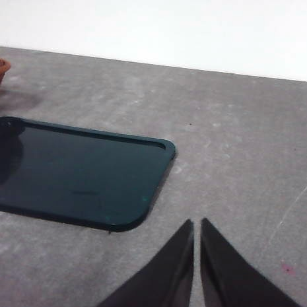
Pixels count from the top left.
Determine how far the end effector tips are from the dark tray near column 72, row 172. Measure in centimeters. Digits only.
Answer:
25.5
